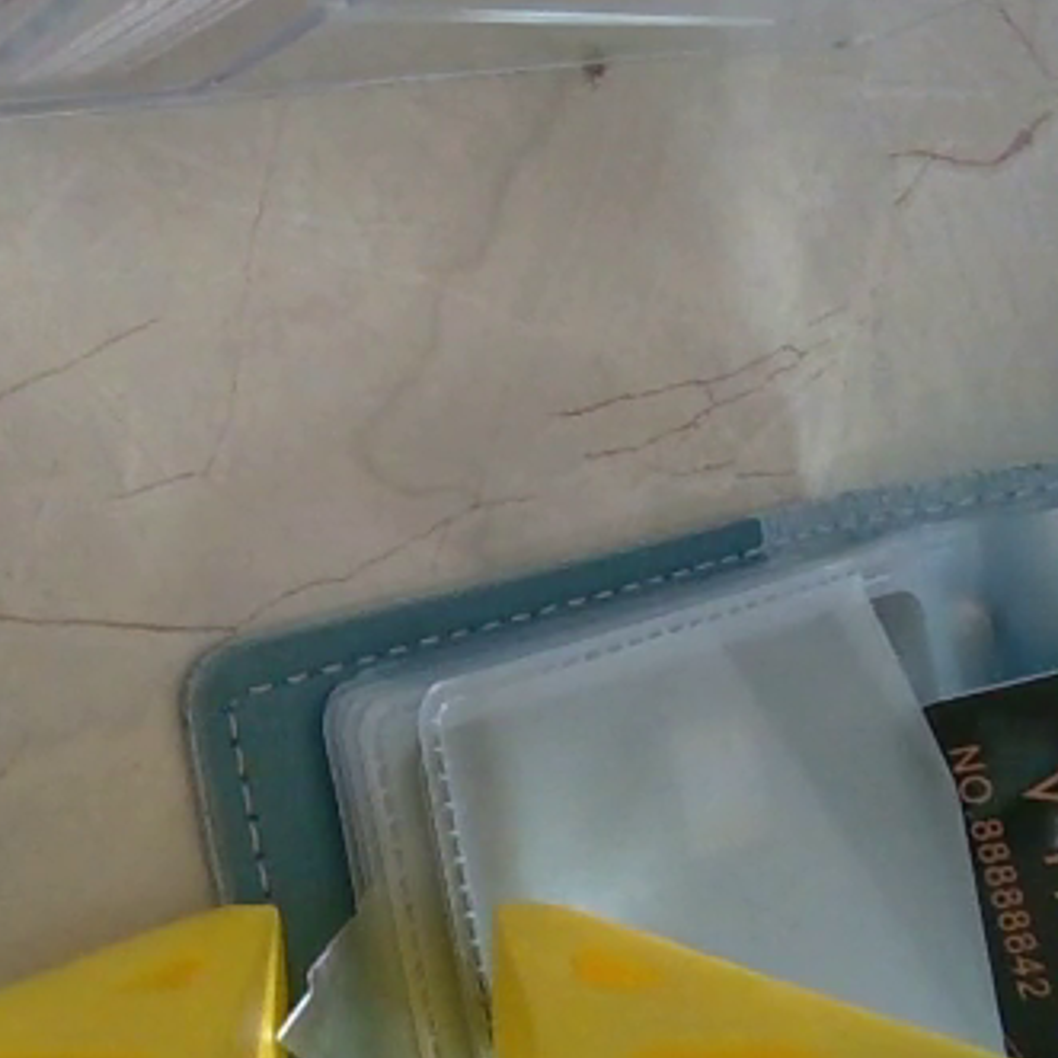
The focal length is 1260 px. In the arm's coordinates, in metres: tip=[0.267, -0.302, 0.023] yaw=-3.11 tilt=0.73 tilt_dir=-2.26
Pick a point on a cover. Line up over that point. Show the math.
Cover: at (244, 762)
Going straight down, the gripper lands at: (377, 971)
Error right in the picture ≈ -0.009 m
Error up in the picture ≈ 0.015 m
Picture right, in the arm's axes = (cos(yaw), sin(yaw)) = (cos(-3.11), sin(-3.11)) = (-1.000, -0.032)
Picture up, in the arm's axes = (-sin(yaw), cos(yaw)) = (0.032, -1.000)
Move = error right * picture right + error up * picture up = -0.009 * (-1.000, -0.032) + 0.015 * (0.032, -1.000) = (0.009, -0.015) m
New position = tip + move = (0.267, -0.302) + (0.009, -0.015) = (0.276, -0.317) m
Length of the move = sqrt(0.009^2 + (-0.015)^2) = 0.017 m
Already lined up (within 0.02 m)? 0.017 < 0.02, so yes
